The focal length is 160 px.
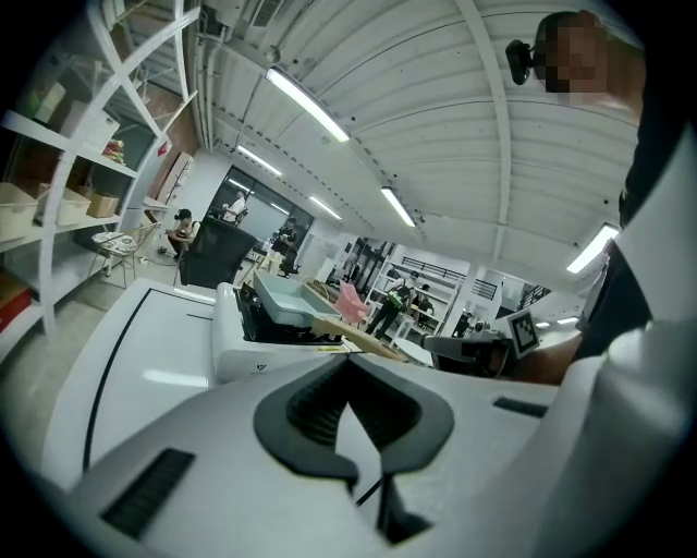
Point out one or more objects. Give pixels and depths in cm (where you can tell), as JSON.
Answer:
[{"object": "stove", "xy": [245, 350], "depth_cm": 21.0}, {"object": "pan", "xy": [282, 296]}]

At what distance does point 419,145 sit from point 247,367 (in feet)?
8.49

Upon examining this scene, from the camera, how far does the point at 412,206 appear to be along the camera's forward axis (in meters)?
3.14

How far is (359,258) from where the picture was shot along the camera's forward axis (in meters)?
4.89

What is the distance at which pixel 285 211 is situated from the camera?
15.985ft

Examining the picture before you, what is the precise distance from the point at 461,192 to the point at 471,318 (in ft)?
12.36

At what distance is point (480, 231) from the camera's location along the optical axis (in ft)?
8.28

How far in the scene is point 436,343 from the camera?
22.9 centimetres

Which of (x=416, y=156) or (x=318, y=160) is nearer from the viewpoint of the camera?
(x=416, y=156)

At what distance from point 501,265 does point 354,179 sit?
3.77 m

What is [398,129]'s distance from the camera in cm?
157.9

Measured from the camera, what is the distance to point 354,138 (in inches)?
78.69

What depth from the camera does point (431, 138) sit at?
1495mm

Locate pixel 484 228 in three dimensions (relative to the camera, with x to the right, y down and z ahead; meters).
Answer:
(2.427, -0.871, 2.378)

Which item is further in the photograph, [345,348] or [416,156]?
[416,156]

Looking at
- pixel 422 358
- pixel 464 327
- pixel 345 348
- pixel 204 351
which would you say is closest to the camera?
pixel 204 351

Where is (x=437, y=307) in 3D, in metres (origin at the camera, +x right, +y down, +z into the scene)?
(2.026, 0.698, 3.430)

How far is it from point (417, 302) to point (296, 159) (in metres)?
4.31
